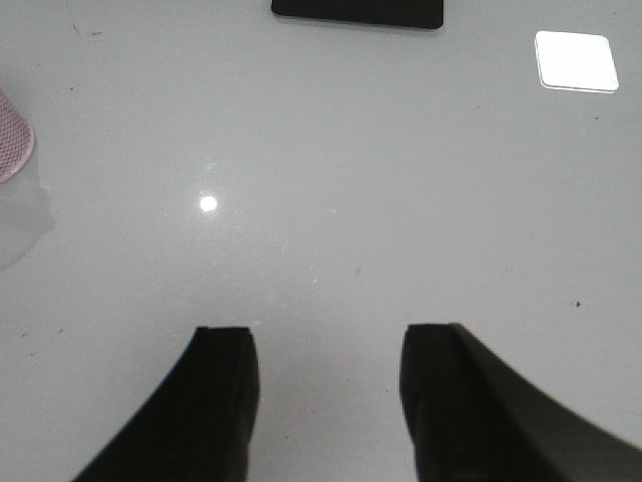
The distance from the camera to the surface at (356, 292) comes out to 33.8 centimetres.
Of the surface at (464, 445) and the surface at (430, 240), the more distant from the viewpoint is the surface at (430, 240).
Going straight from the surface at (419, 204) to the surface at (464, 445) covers 30.2 centimetres.
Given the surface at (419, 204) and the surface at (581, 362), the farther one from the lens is the surface at (419, 204).
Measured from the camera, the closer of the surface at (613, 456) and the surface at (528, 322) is the surface at (613, 456).
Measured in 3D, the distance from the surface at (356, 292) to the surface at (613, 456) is 26.8 centimetres.
